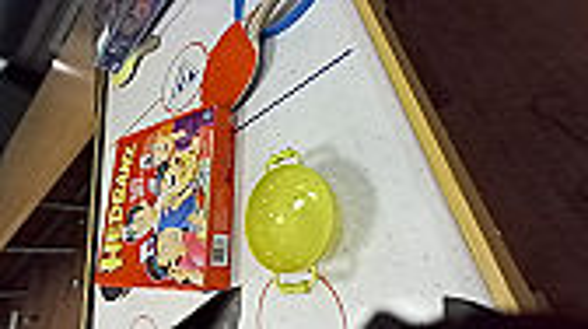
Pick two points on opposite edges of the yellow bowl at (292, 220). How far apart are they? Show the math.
Actual span ≈ 11.4 cm
Edge pixels: (266, 268), (317, 176)
Span in the image = √((317 − 266)² + (268 − 176)²) = 105 px
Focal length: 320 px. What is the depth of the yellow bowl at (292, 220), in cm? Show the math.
Depth = focal length × actual span ÷ span in the image = 320 × 11.4 ÷ 105 = 34.7 cm
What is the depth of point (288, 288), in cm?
30.7
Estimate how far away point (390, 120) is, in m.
0.33
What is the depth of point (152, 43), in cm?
75.9
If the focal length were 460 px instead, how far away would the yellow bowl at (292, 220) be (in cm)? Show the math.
Depth = focal length × actual span ÷ span in the image = 460 × 11.4 ÷ 105 = 49.9 cm
